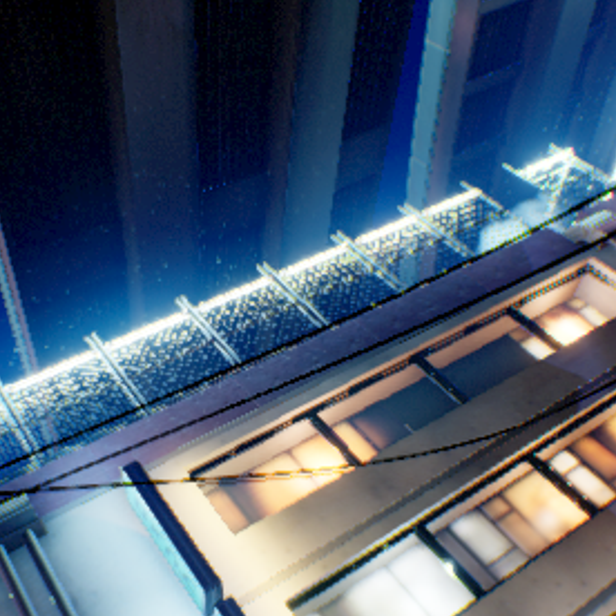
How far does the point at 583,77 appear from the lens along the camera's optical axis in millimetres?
38979

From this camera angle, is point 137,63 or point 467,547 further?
point 137,63

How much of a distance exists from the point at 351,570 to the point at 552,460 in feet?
16.8

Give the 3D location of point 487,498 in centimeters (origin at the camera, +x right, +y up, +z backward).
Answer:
(335, -369, -1375)

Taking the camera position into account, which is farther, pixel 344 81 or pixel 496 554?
pixel 344 81

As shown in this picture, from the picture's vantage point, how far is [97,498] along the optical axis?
11659 mm

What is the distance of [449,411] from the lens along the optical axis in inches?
549

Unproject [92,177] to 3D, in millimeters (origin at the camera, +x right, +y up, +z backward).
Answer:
(-7691, 4517, -25041)

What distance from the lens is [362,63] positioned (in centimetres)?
3048

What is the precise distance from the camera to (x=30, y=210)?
24184 mm

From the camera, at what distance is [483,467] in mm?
13025

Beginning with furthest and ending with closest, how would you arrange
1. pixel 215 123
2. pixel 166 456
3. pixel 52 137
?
pixel 215 123 > pixel 52 137 > pixel 166 456

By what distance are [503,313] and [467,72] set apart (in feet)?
62.4

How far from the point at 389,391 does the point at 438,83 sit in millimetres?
22341

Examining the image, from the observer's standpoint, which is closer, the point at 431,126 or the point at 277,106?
the point at 277,106

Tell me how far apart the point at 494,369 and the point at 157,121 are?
13.7 meters

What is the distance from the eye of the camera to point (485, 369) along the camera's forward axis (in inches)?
646

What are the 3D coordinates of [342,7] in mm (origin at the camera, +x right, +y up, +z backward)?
(1001, 10137, -25923)

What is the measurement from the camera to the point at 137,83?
2228cm

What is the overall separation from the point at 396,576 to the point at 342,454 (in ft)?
7.72

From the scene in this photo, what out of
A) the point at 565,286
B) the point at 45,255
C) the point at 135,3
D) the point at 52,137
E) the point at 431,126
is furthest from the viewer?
the point at 431,126

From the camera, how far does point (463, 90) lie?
33366 mm

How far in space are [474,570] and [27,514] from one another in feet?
25.4
